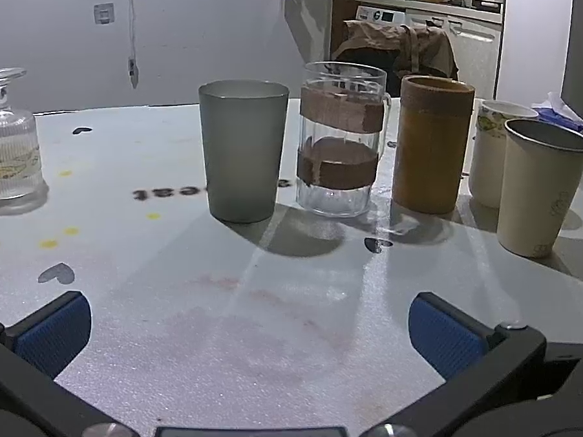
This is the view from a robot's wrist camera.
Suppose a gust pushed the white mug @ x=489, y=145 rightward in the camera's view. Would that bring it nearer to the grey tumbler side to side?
no
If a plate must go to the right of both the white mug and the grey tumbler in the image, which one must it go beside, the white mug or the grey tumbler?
the white mug
